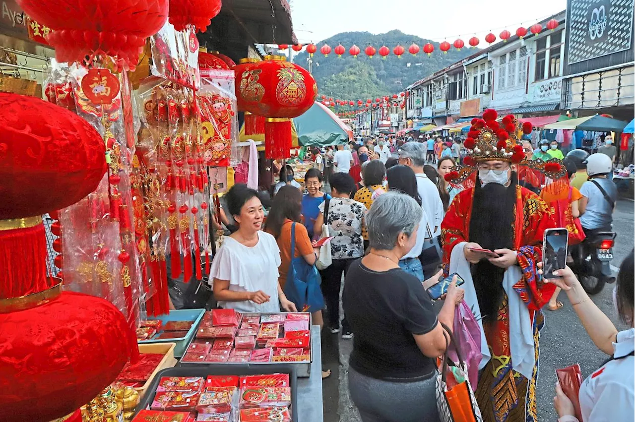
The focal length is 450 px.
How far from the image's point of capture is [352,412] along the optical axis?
3730mm

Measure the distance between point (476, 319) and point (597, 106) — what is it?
59.8 ft

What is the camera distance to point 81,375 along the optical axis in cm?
87

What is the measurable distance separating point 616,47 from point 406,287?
18.5 meters

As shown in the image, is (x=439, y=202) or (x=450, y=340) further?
(x=439, y=202)

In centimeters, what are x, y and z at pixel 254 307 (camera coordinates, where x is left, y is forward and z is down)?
(44, 316, 67)

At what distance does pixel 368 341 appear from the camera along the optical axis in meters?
2.22

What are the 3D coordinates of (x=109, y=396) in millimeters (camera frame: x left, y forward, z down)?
(689, 1509, 616)

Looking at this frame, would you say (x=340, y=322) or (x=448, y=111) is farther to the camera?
(x=448, y=111)

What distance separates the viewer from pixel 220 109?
8.68ft

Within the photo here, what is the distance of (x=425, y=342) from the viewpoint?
207 centimetres

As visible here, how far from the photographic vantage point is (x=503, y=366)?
2.90m

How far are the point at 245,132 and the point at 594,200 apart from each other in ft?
14.6

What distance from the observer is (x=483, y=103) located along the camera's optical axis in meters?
29.0

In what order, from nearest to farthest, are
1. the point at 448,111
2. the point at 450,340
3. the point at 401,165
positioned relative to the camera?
the point at 450,340, the point at 401,165, the point at 448,111

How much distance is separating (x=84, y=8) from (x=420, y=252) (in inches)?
140

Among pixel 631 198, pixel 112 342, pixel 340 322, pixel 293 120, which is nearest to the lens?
pixel 112 342

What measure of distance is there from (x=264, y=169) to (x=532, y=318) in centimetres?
650

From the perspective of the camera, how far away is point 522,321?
9.39 feet

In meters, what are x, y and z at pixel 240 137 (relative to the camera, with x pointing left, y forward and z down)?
(0.84, 4.94, -0.80)

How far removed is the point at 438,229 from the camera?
4.77 meters

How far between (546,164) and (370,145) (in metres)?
19.3

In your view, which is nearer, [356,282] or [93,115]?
[93,115]
